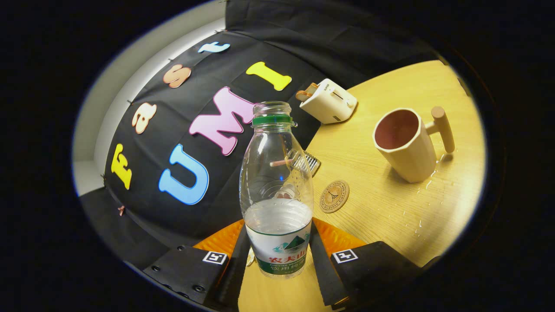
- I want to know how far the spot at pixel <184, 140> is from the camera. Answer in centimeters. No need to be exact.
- Around 63 cm.
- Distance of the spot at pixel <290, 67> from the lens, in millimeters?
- 773 mm, roughly.
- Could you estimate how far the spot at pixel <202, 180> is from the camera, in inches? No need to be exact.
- 26 in.
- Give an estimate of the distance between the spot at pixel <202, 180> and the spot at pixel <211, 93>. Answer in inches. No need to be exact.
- 22 in or so.
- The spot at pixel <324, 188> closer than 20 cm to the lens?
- no
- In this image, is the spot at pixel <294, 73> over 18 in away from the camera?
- yes
